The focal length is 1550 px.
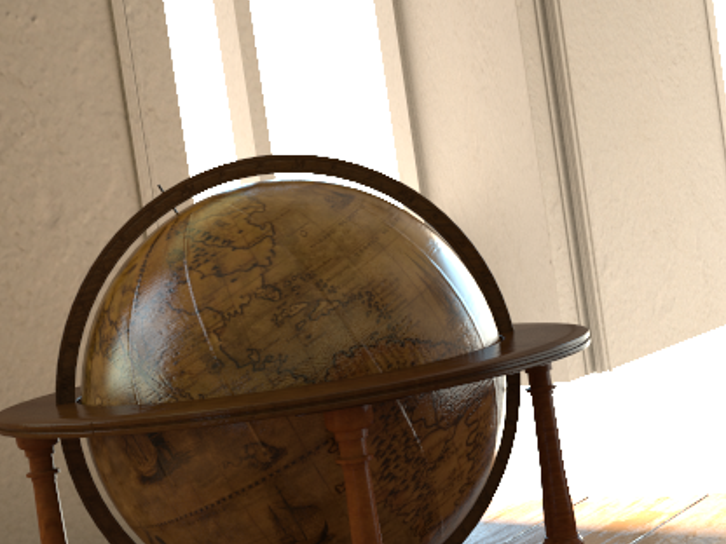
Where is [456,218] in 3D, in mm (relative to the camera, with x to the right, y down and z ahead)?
(660, -376, 11044)

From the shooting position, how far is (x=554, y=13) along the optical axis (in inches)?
431

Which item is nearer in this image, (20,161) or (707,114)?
(20,161)

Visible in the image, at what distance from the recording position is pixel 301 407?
271 cm

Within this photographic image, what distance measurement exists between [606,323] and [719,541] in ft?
18.8

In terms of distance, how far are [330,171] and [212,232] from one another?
1.27 ft

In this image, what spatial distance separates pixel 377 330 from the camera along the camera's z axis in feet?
9.66

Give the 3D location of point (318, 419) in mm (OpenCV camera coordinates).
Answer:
(-84, 276, 2888)

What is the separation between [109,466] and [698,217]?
10371 millimetres

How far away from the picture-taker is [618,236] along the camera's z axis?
11.5 meters

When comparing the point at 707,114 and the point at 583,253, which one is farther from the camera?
the point at 707,114

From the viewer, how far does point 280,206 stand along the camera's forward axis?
122 inches

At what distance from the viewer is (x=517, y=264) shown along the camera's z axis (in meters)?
10.8

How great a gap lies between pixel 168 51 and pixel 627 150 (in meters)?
5.27

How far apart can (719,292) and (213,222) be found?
10.6 metres

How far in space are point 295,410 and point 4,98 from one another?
13.0ft

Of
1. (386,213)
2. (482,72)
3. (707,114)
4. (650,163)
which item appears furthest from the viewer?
(707,114)

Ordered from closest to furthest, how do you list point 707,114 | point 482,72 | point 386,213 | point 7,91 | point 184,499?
point 184,499, point 386,213, point 7,91, point 482,72, point 707,114

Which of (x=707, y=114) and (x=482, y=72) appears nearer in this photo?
(x=482, y=72)

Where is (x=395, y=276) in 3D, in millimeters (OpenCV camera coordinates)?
(62, 9, 3020)

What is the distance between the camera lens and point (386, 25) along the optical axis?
36.4 ft

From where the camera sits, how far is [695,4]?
13.4 meters

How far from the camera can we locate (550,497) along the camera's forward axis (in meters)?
3.44
